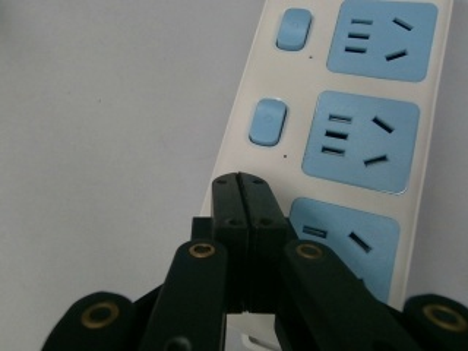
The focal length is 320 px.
Query: Would a ruler show the small blue switch as wider than 2.5 centimeters?
Result: no
Query: how far away is the small blue switch from the camera in this shot
Roughly is fine.
Result: 12 centimeters
